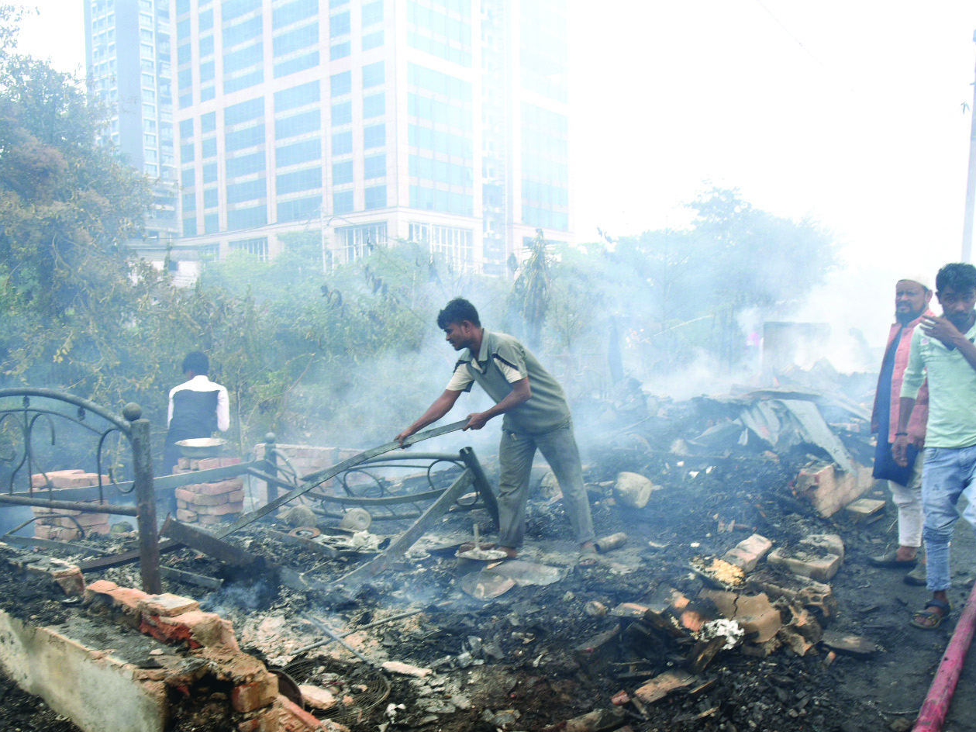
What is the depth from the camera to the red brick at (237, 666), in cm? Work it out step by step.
Edge pixels: (199, 656), (264, 664)
Physical size across the line of sight ≈ 23.4 cm
Size in pixels = √((264 − 199)² + (664 − 656)²) = 65 px
Focal length ≈ 660 px
Distance = focal length × physical size / size in pixels = 660 × 23.4 / 65 = 237.6 cm
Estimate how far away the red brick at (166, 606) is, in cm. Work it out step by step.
Edge pixels: (141, 602), (198, 607)
Physical size across the line of sight ≈ 22.2 cm
Size in pixels = √((198 − 141)² + (607 − 602)²) = 57 px
Distance = focal length × physical size / size in pixels = 660 × 22.2 / 57 = 257.1 cm
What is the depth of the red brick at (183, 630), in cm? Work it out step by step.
Edge pixels: (139, 626), (234, 631)
Physical size across the line of sight ≈ 35.4 cm
Size in pixels = √((234 − 139)² + (631 − 626)²) = 95 px
Distance = focal length × physical size / size in pixels = 660 × 35.4 / 95 = 245.9 cm
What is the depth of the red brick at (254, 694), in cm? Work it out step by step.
Edge pixels: (231, 704), (278, 681)
Physical size across the line of sight ≈ 18.3 cm
Size in pixels = √((278 − 231)² + (704 − 681)²) = 52 px
Distance = focal length × physical size / size in pixels = 660 × 18.3 / 52 = 232.3 cm
